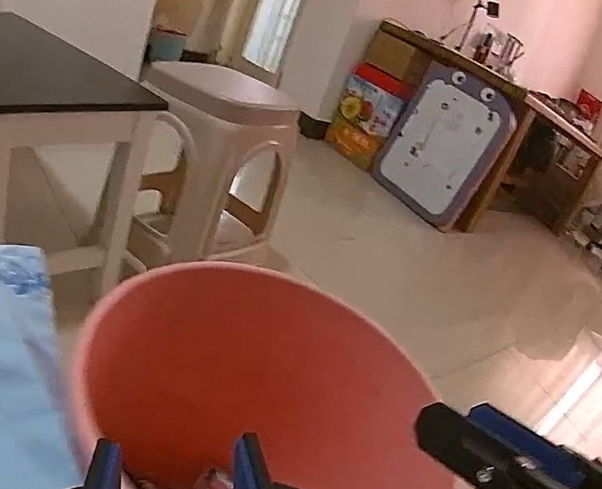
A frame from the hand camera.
With pixel (215, 383) as zero, what's the depth of pixel (250, 36)?
About 9.3 feet.

Distance, pixel (359, 158) to pixel (250, 36)?
About 4.2 feet.

Pixel (359, 158) — depth?
About 8.4 feet.

Determine the distance from pixel (381, 321) to pixel (517, 211).
About 8.2 feet.

Please tell me the depth of pixel (517, 211) as seen from the camera.
About 11.4 feet.

how far away is pixel (381, 321) from the camera in this shot
About 4.7 feet.

What is the depth value of pixel (365, 29)?
About 8.0 feet.

Find the distance between pixel (111, 399) and the camera.
About 0.9 feet.

